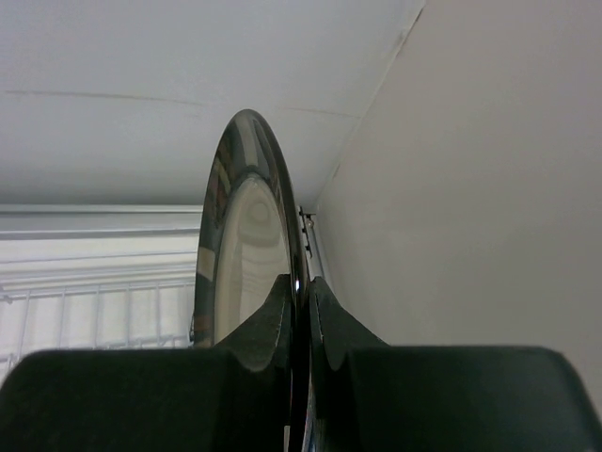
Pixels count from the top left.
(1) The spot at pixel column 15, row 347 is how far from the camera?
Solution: 35.2 centimeters
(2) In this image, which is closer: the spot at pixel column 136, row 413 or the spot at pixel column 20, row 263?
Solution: the spot at pixel column 136, row 413
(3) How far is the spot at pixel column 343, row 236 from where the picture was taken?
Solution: 52.2 centimeters
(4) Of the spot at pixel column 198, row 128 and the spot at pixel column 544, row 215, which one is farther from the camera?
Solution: the spot at pixel column 198, row 128
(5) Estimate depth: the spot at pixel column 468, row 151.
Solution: 31.3 centimeters
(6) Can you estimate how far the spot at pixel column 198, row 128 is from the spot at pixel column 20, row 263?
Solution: 23.7 centimeters
